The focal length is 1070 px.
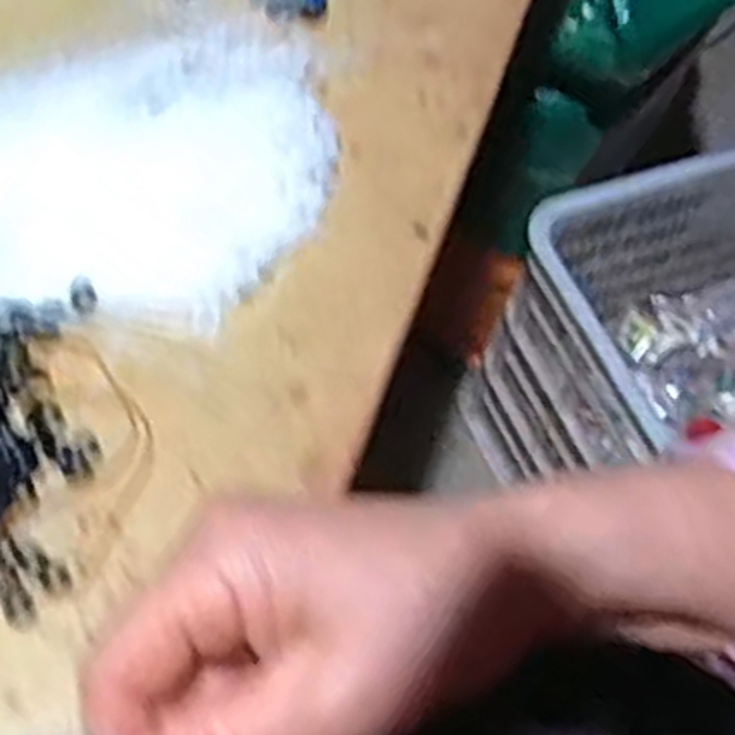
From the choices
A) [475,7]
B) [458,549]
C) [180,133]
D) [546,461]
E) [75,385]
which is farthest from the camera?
[546,461]

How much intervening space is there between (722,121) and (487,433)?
2.560 feet

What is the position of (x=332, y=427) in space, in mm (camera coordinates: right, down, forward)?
(-14, 21, 385)

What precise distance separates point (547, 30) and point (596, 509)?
66.8cm

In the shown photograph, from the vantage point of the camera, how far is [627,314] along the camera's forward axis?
1.204 metres

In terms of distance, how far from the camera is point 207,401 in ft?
1.269

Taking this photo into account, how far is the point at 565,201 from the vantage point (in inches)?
38.15

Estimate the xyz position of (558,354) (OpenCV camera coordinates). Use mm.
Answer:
(171, -13, 1007)

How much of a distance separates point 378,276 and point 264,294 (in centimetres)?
4.6

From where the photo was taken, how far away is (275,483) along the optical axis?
1.220 feet

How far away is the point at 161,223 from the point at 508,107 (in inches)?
23.60

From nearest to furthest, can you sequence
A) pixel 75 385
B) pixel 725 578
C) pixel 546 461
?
pixel 725 578 < pixel 75 385 < pixel 546 461

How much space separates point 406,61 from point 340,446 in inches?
7.63

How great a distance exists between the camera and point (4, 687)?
12.96 inches

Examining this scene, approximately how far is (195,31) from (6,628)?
0.910ft

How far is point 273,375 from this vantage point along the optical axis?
394mm

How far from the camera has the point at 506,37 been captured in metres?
0.485

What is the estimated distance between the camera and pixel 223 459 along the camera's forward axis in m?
0.376

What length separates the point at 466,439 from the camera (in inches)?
46.66

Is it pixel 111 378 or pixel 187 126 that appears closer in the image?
pixel 111 378

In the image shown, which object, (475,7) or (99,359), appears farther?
(475,7)

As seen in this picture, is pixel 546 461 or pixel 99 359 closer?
pixel 99 359

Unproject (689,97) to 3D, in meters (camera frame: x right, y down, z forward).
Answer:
(0.468, -0.400, 1.627)
